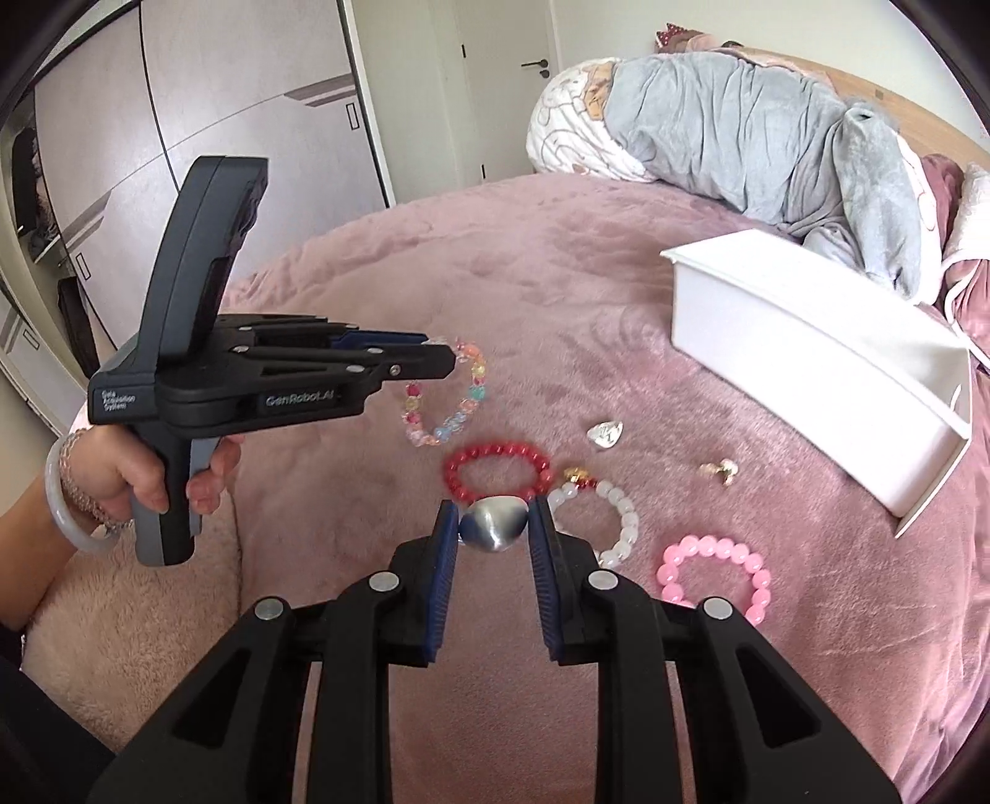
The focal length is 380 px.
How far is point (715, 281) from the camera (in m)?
0.252
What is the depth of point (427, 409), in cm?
31.9
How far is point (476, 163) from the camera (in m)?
2.300
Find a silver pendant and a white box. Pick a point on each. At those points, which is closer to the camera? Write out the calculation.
Silver pendant: at (493, 523), depth ~ 11.6 cm
White box: at (799, 347), depth ~ 20.3 cm
Depths: 11.6 < 20.3
Closer: silver pendant
